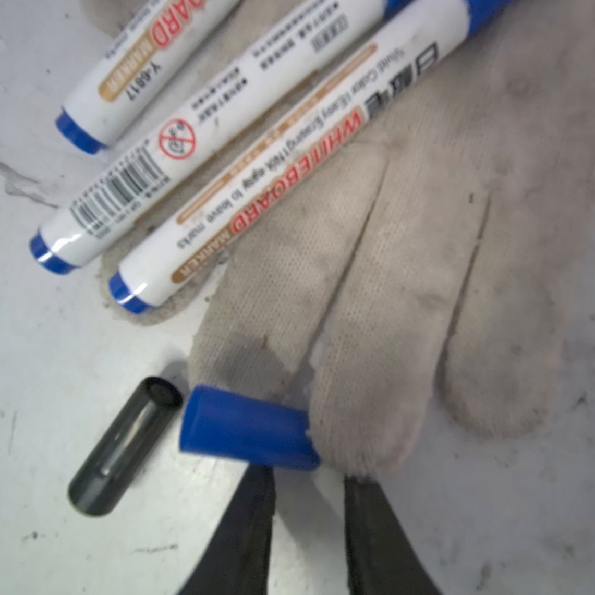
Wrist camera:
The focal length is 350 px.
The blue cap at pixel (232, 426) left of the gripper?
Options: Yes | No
Yes
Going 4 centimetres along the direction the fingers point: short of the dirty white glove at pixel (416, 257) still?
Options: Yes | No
No
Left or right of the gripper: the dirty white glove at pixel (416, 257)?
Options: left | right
right
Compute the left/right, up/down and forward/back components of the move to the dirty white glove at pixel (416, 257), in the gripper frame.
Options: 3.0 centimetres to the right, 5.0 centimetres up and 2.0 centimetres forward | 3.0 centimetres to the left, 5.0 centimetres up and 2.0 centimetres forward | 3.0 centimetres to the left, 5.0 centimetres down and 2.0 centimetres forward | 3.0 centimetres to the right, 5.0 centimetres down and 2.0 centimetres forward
3.0 centimetres to the right, 5.0 centimetres up and 2.0 centimetres forward
